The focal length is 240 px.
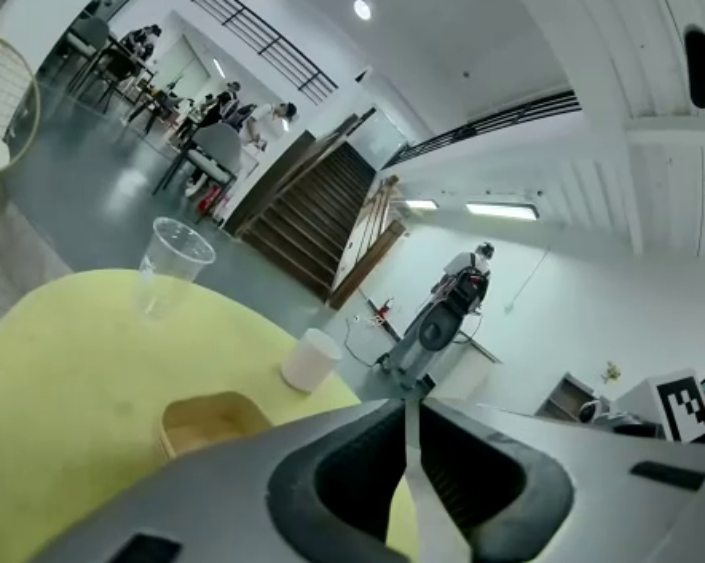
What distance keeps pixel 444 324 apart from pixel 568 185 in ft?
6.243

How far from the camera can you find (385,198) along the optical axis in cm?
399.0

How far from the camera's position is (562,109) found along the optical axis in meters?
1.646

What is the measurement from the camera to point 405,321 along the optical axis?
359.2 cm

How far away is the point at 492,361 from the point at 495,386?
0.352 meters

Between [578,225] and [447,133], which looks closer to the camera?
[578,225]

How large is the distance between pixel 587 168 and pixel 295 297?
2.975 meters

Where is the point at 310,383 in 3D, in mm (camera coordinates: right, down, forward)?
(-80, 181, 421)

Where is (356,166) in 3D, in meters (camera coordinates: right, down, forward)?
(0.020, -2.759, 5.555)

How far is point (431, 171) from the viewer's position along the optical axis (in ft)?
10.946

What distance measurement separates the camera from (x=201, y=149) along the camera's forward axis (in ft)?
5.835

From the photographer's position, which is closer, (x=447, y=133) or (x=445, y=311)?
(x=445, y=311)

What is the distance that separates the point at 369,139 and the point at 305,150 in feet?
17.514

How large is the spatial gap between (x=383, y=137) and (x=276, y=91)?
3.340 m

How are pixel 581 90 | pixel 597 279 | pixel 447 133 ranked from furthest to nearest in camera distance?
pixel 447 133 → pixel 597 279 → pixel 581 90

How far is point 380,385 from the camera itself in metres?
1.903

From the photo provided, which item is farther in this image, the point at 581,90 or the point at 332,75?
the point at 332,75

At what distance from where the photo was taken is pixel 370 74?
5840 mm

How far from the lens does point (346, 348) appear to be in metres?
2.141

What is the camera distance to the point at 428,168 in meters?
3.305

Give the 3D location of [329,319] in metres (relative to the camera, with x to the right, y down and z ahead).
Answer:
(-0.240, 0.387, 2.474)

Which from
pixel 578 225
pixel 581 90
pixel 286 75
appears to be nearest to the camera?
pixel 581 90

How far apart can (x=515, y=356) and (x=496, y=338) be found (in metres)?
0.312
